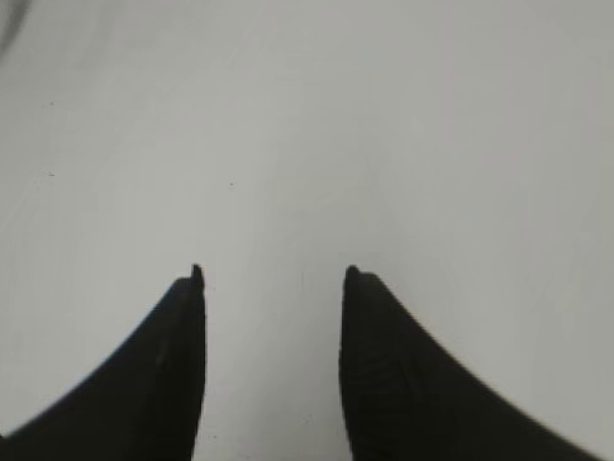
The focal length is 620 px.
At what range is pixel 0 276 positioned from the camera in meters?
0.354

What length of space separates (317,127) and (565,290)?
18.4cm

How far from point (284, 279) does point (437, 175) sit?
125mm

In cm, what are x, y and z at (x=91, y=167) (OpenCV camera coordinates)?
(-13.9, -4.1, 39.6)

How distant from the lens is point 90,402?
77mm

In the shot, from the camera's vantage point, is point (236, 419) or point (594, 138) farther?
point (594, 138)

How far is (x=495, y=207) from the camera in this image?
1.302 ft

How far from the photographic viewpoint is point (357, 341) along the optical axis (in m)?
0.106

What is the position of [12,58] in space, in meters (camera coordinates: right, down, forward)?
(-0.215, -0.125, 0.440)

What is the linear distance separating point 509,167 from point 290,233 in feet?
0.500

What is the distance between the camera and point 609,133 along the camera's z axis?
43.0cm

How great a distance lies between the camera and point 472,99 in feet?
1.447

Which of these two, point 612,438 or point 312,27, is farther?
point 312,27

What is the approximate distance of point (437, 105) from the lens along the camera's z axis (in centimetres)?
43.7

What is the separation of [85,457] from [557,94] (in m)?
0.447

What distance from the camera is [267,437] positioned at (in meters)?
0.320

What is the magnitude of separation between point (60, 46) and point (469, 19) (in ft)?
1.028

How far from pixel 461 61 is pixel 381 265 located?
7.24 inches

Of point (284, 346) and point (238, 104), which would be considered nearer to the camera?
point (284, 346)

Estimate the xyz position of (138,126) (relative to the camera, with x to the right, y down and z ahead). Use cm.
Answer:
(-11.5, -7.1, 41.5)

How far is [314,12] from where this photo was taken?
1.582ft
